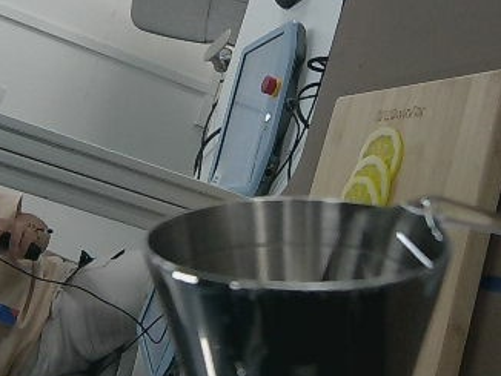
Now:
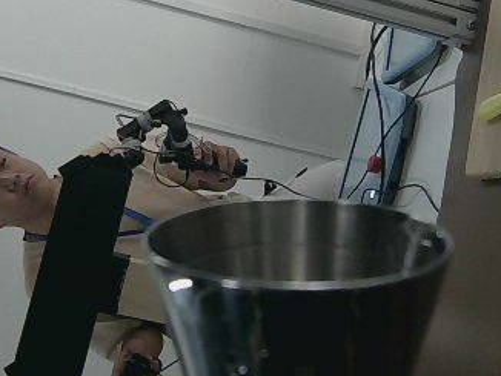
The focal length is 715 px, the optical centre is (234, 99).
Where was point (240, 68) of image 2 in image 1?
[80, 93]
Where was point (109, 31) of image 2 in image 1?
out of view
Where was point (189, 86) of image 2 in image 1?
[23, 108]
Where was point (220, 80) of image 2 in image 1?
[57, 104]
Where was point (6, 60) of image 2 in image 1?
out of view
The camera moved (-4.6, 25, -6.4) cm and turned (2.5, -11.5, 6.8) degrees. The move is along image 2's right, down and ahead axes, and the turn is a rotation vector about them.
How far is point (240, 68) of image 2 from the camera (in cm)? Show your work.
Match in image 1: (80, 93)
Lens distortion: small
With the camera's turn undone = (80, 93) rotated by (-2.5, 11.5, -6.8) degrees = (228, 134)
Parallax in y = 134 - 68 = 66 px
Pixels from centre = 134 - 99 = 35 px
Depth = (focal length * move down - pixels from centre * move ahead) / parallax = (715 * 25 - 35 * (-6.4)) / 66 = (17875 - (-224)) / 66 = 18099 / 66 = 274.2 cm
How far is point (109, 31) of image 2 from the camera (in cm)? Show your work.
Match in image 1: out of view, so can't triangulate
Depth: about 270.7 cm
